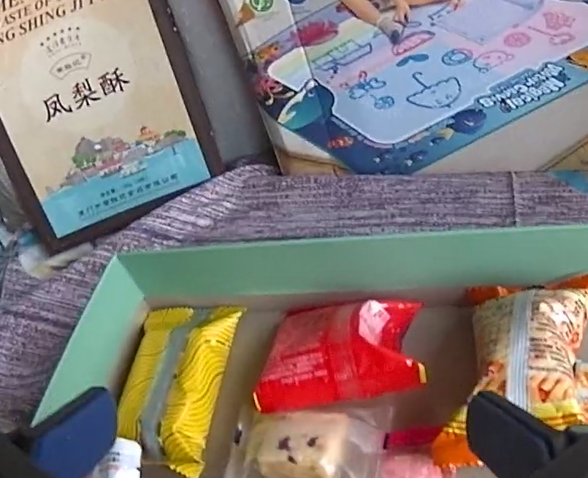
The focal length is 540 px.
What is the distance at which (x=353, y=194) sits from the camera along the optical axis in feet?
1.291

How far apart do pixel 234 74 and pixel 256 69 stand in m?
0.041

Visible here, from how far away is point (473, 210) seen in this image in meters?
0.350

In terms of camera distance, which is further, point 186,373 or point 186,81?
point 186,81

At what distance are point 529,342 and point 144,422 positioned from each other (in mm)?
192

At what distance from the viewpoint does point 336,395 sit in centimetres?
25.4

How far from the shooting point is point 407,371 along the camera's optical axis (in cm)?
24.5

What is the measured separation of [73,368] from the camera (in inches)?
10.82

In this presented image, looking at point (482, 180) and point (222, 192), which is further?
point (222, 192)

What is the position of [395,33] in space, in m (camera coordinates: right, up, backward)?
(0.063, 0.128, -0.318)

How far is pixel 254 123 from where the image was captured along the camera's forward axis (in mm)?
423

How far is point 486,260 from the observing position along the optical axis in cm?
26.8

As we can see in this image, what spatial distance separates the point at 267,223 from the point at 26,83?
8.52 inches

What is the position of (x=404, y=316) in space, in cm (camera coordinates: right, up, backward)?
(5.8, -4.1, -28.1)

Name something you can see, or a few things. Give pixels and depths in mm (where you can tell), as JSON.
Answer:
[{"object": "yellow striped bar", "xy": [178, 392], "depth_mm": 275}, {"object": "larger red packet", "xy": [339, 359], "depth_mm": 254}, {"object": "clear packet", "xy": [304, 451]}]

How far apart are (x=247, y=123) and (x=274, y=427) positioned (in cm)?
25.5

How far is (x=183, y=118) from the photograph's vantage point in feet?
1.357

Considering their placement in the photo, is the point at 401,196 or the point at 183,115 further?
the point at 183,115
